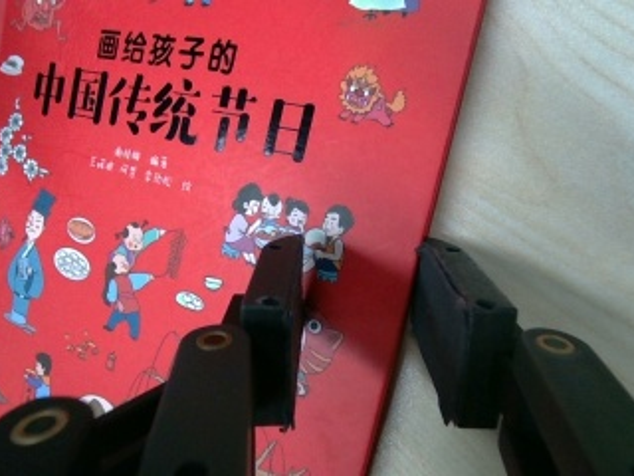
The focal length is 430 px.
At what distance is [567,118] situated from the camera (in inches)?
3.86

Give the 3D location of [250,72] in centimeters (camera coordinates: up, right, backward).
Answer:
(4.1, -1.6, -10.6)

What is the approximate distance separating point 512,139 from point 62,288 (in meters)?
0.141

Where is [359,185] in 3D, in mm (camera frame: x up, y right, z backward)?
(12, 10, -97)

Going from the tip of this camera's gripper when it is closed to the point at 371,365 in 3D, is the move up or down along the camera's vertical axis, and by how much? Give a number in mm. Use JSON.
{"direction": "down", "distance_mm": 22}

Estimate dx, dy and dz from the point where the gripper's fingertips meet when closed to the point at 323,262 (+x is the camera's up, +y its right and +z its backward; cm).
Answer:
(0.1, -0.7, 1.3)

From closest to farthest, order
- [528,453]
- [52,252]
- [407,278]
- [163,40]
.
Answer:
[528,453] → [407,278] → [163,40] → [52,252]

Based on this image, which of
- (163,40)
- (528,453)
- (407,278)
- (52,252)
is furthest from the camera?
(52,252)

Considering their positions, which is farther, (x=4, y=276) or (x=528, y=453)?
(x=4, y=276)

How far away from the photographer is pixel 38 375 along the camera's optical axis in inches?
5.74

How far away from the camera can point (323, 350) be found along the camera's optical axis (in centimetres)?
9.9

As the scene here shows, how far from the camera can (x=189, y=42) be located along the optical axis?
115mm

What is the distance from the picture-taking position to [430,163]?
9.4 centimetres

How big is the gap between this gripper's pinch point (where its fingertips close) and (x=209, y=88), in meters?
0.059

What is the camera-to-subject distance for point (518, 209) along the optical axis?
10.2 cm

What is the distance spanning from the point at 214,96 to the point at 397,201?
56 millimetres

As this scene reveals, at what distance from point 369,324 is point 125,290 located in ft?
0.246

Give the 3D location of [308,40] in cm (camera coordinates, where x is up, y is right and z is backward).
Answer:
(4.6, -0.2, -10.0)

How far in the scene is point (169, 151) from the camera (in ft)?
0.390

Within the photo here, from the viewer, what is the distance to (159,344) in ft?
0.396

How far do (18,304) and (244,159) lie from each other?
10.6 cm

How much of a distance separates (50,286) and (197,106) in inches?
3.21

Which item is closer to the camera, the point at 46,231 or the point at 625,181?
the point at 625,181

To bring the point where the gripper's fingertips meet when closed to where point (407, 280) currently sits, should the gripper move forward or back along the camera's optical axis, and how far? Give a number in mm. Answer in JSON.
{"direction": "back", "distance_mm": 19}

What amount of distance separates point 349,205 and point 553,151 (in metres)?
0.049

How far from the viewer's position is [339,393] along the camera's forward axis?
98 millimetres

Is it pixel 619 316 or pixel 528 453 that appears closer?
pixel 528 453
